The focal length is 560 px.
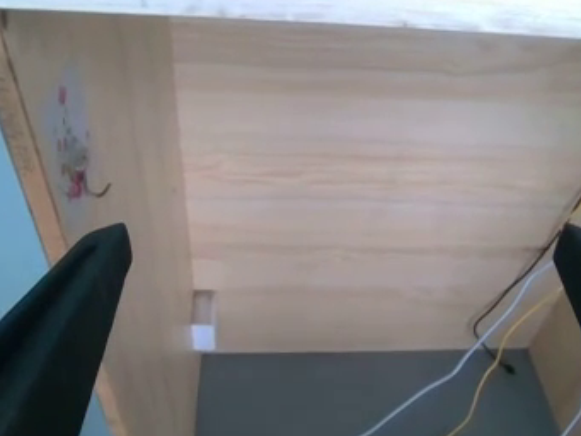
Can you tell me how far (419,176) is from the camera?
0.931 m

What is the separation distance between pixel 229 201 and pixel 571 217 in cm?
59.8

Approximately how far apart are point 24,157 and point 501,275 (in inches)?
39.45

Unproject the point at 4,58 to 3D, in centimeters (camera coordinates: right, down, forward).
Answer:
(-11.1, -6.1, 23.6)

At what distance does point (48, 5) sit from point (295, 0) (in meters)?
0.086

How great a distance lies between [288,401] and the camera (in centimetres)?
114.5

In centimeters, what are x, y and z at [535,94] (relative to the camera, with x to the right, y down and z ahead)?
(35.9, -17.7, 84.9)

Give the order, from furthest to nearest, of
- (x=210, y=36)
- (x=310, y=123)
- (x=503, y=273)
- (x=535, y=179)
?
1. (x=503, y=273)
2. (x=535, y=179)
3. (x=310, y=123)
4. (x=210, y=36)

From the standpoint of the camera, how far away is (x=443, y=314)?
3.848 ft

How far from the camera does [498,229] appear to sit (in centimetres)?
102.1

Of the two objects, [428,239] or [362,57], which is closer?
[362,57]

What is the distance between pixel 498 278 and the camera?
1.109 metres

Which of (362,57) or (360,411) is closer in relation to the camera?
(362,57)

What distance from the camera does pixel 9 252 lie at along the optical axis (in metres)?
1.473

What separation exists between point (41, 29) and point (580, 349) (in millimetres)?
1112

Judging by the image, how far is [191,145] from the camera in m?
0.863

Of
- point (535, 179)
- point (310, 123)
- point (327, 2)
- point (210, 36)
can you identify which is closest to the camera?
point (327, 2)

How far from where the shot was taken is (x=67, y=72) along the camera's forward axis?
0.313 meters

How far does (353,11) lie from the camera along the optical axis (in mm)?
213

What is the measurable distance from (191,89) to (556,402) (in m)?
0.952

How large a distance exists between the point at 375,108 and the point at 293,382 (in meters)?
0.609

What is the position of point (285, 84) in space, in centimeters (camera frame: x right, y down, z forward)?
(-0.5, -17.9, 81.2)

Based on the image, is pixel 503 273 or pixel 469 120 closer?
pixel 469 120
